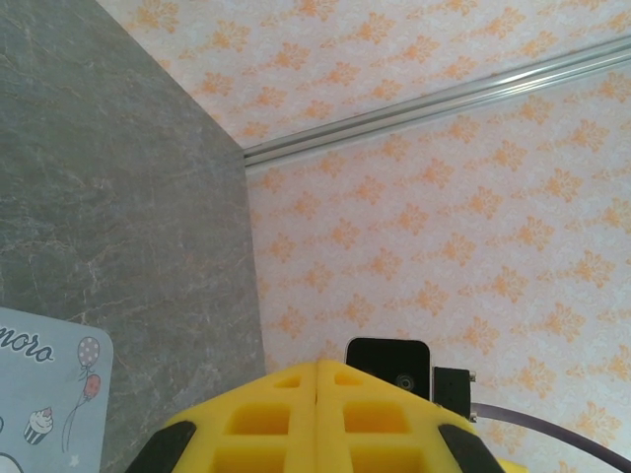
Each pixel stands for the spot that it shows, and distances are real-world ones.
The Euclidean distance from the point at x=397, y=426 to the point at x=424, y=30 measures 61 centimetres.
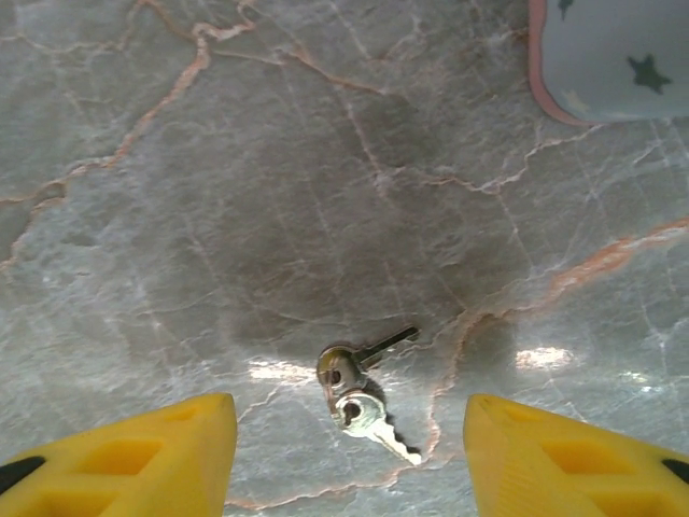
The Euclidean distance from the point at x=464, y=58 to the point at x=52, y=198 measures 11 centimetres.
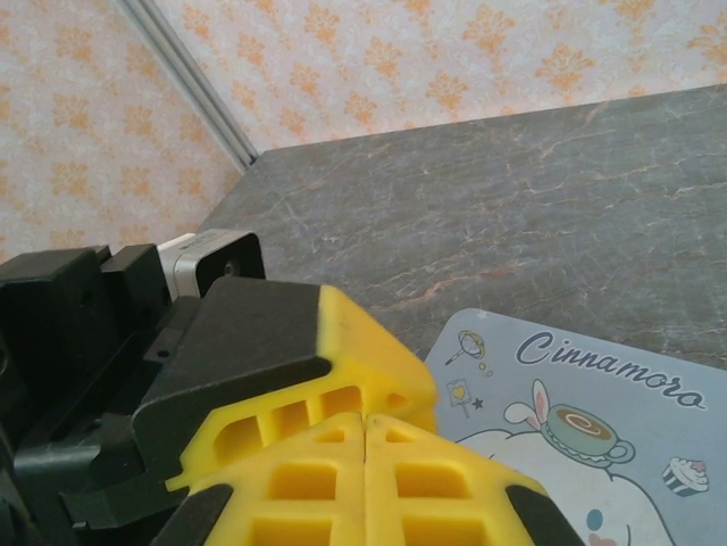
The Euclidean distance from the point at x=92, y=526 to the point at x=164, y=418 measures 3 centimetres.
